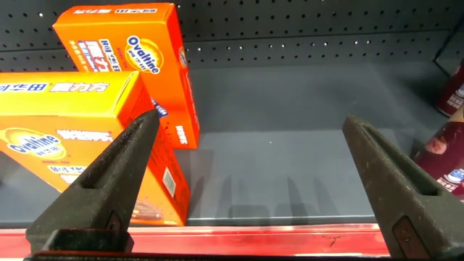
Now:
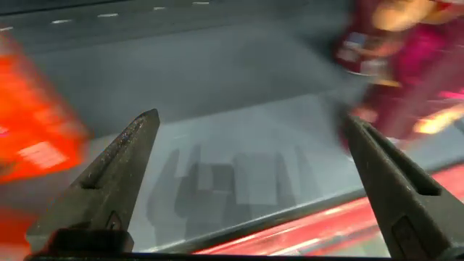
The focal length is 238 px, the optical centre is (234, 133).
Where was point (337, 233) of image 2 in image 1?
hidden
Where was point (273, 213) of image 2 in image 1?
[343, 215]
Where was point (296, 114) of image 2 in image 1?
hidden
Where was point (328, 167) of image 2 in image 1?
hidden
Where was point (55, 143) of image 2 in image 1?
[190, 128]
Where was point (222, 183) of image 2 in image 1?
[301, 183]
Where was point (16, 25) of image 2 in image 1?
hidden
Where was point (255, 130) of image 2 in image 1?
[334, 149]
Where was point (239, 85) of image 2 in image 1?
[323, 112]
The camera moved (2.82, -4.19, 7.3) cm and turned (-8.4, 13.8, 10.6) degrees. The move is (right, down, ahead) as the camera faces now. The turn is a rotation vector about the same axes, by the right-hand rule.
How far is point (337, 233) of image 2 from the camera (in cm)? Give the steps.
Match in image 1: hidden, so can't triangulate
Estimated depth ≈ 21.4 cm
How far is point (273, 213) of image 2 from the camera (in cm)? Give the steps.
Match in image 1: (343, 215)
Lens distortion: small
With the camera's turn undone = (343, 215) rotated by (8.4, -13.8, -10.6) degrees = (286, 159)
Parallax in y = 159 − 213 = -54 px
Pixels from centre = 159 − 133 = 26 px
Depth = (focal length × move down − pixels from centre × move ahead) ÷ parallax = (238 × (-4.19) − 26 × 7.3) ÷ (-54) = (-997.22 − 189.8) ÷ (-54) = -1187.02 ÷ (-54) = 22.0 cm
